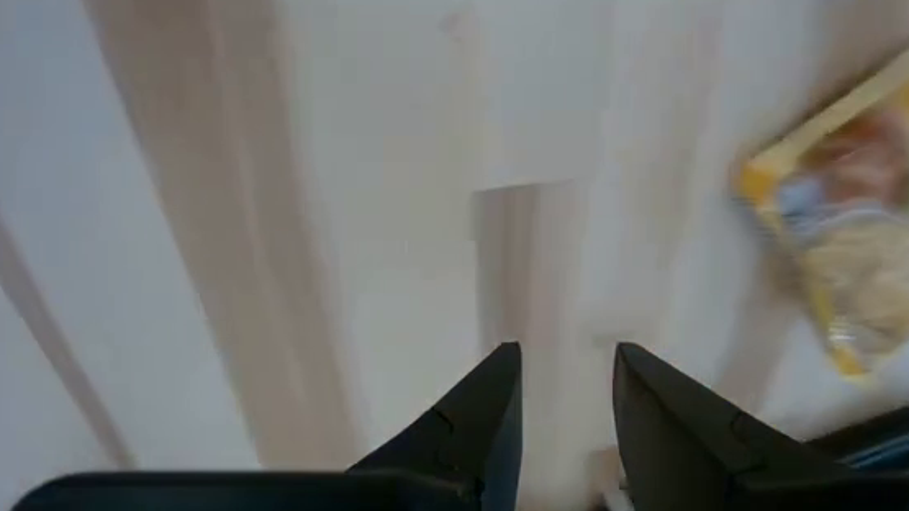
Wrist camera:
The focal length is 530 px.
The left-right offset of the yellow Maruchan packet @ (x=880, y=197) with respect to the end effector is 11.7 cm to the right.
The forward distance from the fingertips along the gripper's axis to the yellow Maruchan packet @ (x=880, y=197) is 9.2 cm.
